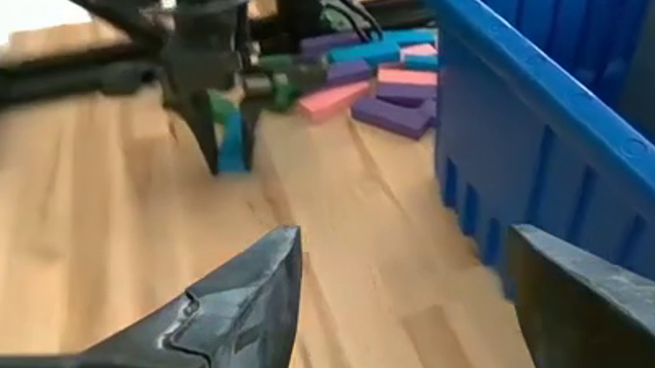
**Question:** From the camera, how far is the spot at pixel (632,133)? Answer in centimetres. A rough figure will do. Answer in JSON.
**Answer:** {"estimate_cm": 19}

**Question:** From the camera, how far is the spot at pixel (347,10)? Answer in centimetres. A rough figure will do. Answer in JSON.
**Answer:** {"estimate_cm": 62}

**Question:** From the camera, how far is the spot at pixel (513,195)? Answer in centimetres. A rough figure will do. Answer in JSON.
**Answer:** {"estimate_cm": 31}

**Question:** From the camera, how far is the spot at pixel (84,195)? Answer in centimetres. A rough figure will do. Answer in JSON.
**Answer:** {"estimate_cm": 47}

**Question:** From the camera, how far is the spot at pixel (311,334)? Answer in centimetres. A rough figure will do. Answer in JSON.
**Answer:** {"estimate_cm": 36}

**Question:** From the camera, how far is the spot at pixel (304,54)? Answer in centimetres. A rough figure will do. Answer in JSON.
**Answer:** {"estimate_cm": 59}

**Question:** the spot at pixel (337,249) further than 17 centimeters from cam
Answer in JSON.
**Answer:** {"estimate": true}

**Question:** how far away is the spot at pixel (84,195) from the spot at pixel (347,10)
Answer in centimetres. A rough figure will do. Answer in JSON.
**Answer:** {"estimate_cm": 35}

